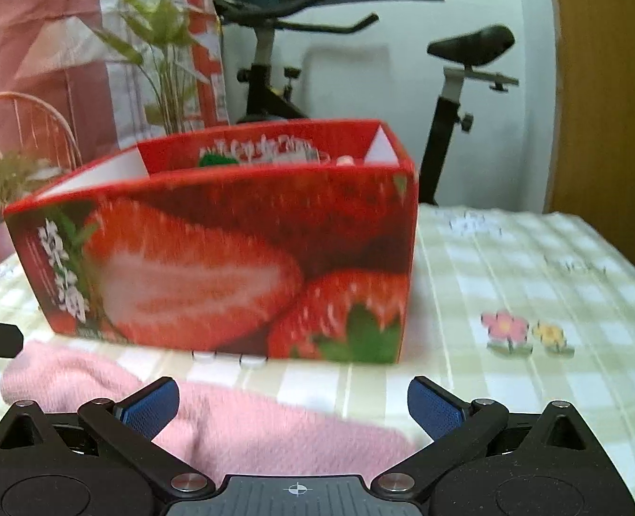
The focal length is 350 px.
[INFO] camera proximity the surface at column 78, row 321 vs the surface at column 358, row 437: The surface at column 358, row 437.
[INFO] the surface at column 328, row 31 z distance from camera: 105.0 cm.
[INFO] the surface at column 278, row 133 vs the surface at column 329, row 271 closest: The surface at column 329, row 271.
